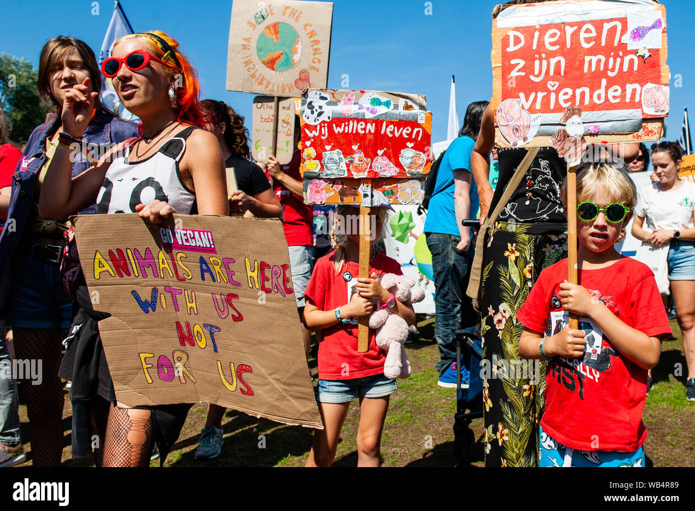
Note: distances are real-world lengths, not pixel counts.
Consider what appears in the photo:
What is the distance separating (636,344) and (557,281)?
353mm

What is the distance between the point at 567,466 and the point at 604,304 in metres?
0.63

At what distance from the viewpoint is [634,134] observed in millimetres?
2231

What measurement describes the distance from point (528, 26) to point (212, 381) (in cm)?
193

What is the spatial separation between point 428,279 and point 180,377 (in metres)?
6.10

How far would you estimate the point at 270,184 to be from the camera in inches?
166

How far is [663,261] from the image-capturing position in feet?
18.4

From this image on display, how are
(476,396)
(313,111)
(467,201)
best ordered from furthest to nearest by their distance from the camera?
(467,201) > (476,396) > (313,111)

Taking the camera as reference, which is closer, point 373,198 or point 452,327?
point 373,198

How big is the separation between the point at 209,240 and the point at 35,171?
128cm

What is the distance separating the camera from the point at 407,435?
408 cm

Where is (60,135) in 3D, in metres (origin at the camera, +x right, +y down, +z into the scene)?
(-1.20, -0.50, 2.33)

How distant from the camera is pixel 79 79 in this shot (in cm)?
271

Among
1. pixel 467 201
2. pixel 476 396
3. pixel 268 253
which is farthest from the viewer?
pixel 467 201

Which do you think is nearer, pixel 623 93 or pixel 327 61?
pixel 623 93

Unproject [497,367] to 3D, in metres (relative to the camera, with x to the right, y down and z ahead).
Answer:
(0.67, 0.50, 2.51)

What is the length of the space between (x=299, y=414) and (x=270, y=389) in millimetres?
136

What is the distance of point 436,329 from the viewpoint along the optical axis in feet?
16.7

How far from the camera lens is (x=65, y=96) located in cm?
237

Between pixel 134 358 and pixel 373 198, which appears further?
pixel 373 198

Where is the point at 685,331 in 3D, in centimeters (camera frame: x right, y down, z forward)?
(290, 65, 485)

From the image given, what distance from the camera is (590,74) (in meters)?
2.29

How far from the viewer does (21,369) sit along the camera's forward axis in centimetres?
290
